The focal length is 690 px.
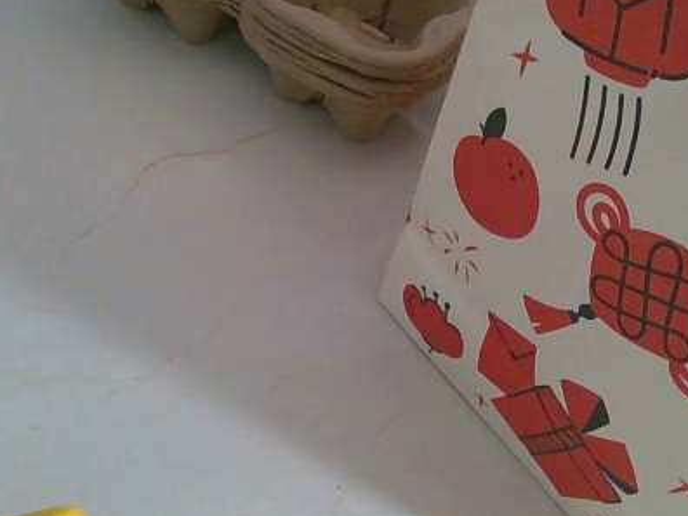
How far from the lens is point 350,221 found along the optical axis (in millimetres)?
333

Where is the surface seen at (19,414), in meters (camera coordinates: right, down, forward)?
(-0.116, 0.056, 0.252)

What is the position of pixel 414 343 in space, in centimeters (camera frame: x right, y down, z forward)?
(3.1, 3.7, 29.7)

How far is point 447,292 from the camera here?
25.5 centimetres

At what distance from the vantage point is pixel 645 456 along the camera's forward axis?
19.7cm

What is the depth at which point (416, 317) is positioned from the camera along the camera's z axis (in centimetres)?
28.4

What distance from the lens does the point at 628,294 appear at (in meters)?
0.179

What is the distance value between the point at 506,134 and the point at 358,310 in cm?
12.8

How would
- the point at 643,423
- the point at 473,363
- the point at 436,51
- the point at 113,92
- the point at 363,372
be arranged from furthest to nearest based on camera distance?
the point at 113,92 > the point at 436,51 > the point at 363,372 > the point at 473,363 > the point at 643,423

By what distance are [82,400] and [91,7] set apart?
238 millimetres

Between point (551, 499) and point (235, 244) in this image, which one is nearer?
point (551, 499)

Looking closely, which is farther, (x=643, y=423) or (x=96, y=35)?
(x=96, y=35)

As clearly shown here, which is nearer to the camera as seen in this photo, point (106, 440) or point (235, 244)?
point (106, 440)

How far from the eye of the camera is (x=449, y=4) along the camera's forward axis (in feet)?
1.155

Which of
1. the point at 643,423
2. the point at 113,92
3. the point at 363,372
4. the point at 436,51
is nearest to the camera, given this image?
the point at 643,423

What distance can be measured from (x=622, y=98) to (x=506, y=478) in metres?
0.166

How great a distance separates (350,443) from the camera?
26.5 centimetres

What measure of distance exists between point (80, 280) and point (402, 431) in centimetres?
14.5

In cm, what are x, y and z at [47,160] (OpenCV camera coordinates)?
(-13.4, -4.4, 32.4)

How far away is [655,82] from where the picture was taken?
0.489 ft

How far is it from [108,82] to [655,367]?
11.72 inches

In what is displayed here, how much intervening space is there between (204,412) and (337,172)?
14.3cm

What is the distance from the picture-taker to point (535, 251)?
20.4 cm
